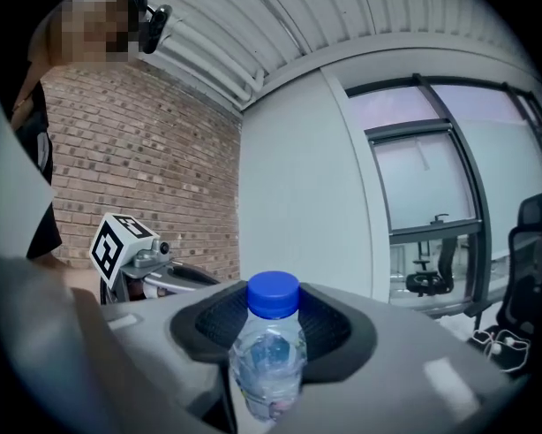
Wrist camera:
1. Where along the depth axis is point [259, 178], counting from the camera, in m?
around 1.158 m
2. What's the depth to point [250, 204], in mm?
around 1190 mm
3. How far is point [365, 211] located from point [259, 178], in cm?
around 86.7 cm
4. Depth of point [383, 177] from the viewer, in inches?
around 33.8 in
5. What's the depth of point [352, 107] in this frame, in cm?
around 72.0 cm
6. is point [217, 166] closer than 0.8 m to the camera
nope
